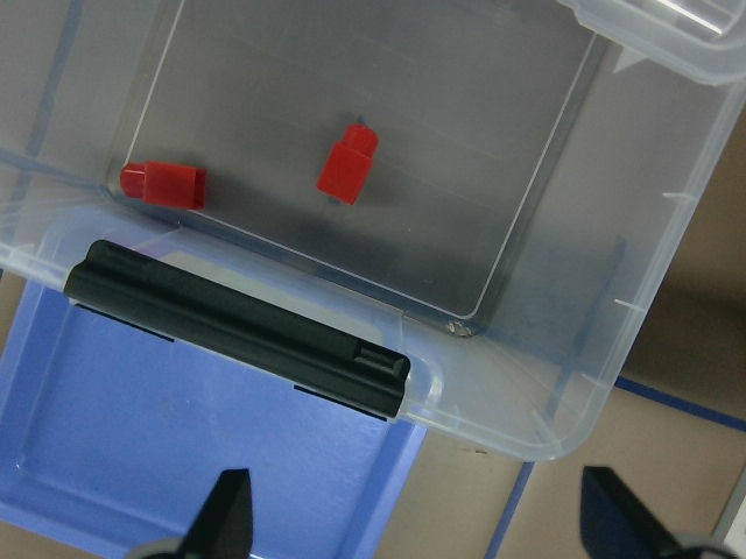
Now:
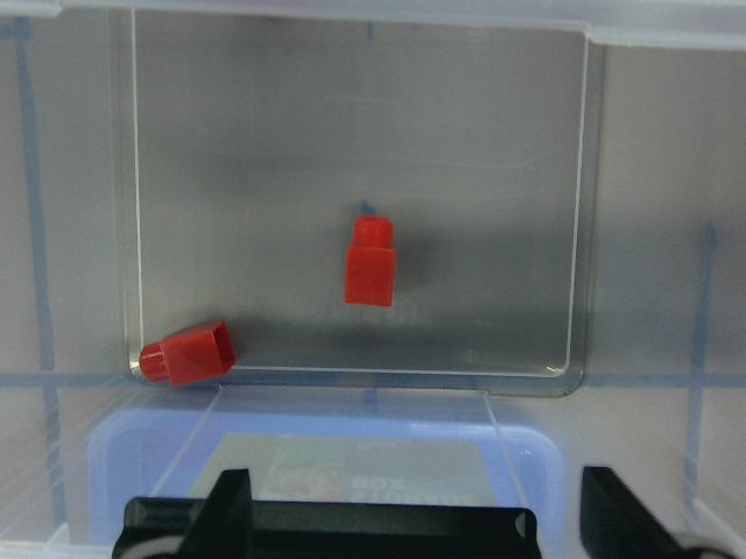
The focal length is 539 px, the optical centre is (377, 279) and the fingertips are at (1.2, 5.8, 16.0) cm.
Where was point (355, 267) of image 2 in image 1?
[336, 160]
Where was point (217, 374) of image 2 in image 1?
[186, 208]
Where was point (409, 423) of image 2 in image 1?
[332, 306]
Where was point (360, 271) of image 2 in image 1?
[339, 165]
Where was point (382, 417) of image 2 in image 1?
[311, 294]
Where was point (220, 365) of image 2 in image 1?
[192, 202]
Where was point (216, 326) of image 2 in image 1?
[198, 169]
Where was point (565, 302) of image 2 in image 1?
[491, 263]
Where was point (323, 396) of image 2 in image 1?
[267, 264]
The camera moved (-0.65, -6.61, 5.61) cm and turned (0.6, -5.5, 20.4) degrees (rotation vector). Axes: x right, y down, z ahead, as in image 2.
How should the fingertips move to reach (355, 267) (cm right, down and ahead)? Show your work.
Match in image 1: (336, 160)
Lens distortion: small
With the camera's turn undone = (336, 160) rotated by (-0.6, 5.5, -20.4) degrees = (349, 179)
Shift in y = 179 - 267 = -88 px
Pixels from centre = 179 - 279 = -100 px
Depth = (focal length * move down - pixels from centre * move ahead) / shift = (539 * (-6.61) - (-100) * 5.61) / (-88) = (-3562.79 - (-561)) / (-88) = -3001.79 / (-88) = 34.1 cm
Right of the camera = (x - centre x) * depth / focal length = (355 - 377) * 34.1 / 539 = -1.4 cm
Down from the camera = (y - centre y) * depth / focal length = (267 - 279) * 34.1 / 539 = -0.8 cm
From the fingertips = (right, down, depth) - fingertips = (-1.4, -0.8, 34.1) - (1.2, 5.8, 16.0) = (-2.6, -6.6, 18.1) cm
If I closed now, would that point be between the fingertips? no
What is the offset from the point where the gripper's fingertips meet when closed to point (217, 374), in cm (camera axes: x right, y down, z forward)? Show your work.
Match in image 1: (186, 208)
Lens distortion: small
With the camera's turn undone = (186, 208) rotated by (-0.6, 5.5, -20.4) degrees = (230, 276)
Shift in y = 276 - 374 = -98 px
Pixels from centre = 276 - 279 = -3 px
Depth = (focal length * move down - pixels from centre * move ahead) / shift = (539 * (-6.61) - (-3) * 5.61) / (-98) = (-3562.79 - (-16.83)) / (-98) = -3545.96 / (-98) = 36.2 cm
Right of the camera = (x - centre x) * depth / focal length = (217 - 377) * 36.2 / 539 = -10.7 cm
Down from the camera = (y - centre y) * depth / focal length = (374 - 279) * 36.2 / 539 = 6.4 cm
From the fingertips = (right, down, depth) - fingertips = (-10.7, 6.4, 36.2) - (1.2, 5.8, 16.0) = (-11.9, 0.6, 20.2) cm
If I closed now, would that point be between the fingertips? no
